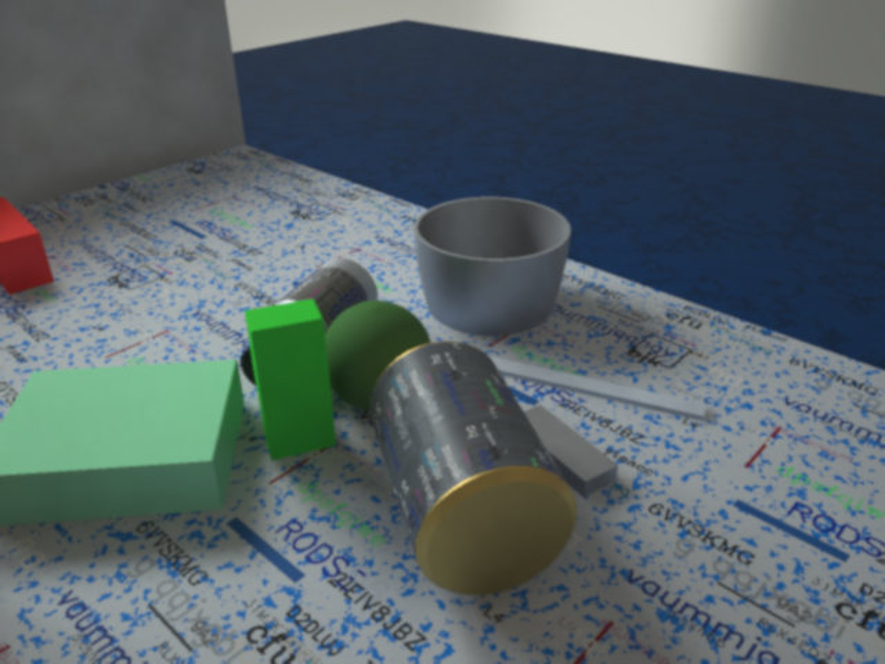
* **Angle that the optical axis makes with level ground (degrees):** 31°
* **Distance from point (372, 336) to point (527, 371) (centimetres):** 12 cm
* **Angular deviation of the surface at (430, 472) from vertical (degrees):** 46°
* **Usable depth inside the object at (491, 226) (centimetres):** 6 cm
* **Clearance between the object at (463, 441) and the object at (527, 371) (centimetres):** 7 cm
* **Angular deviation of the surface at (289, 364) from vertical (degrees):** 0°
